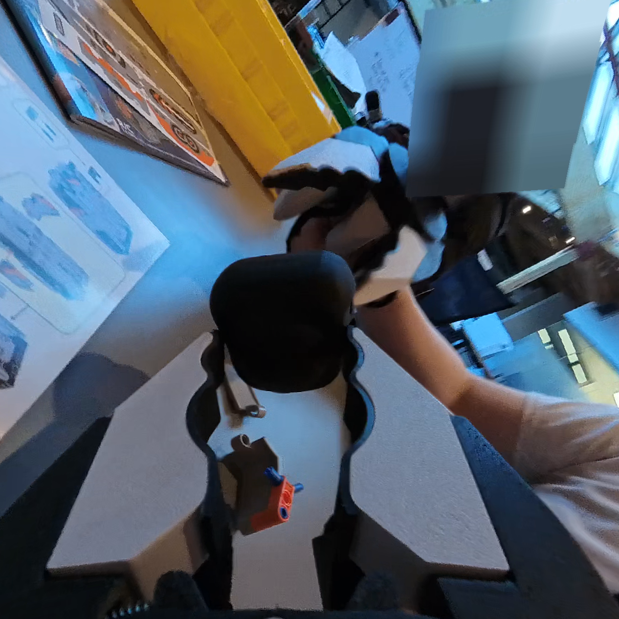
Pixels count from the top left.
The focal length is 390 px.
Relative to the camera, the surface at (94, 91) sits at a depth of 0.265 m.
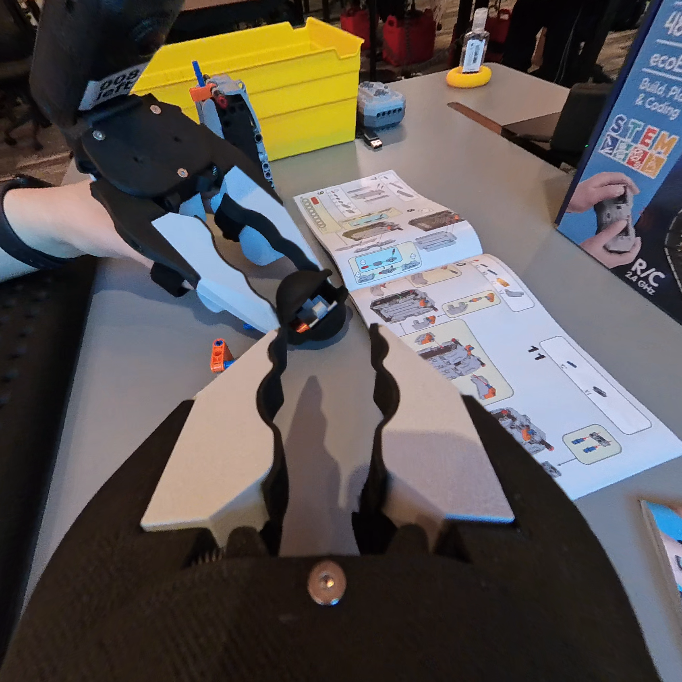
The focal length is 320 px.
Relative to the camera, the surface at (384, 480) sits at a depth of 0.070 m.
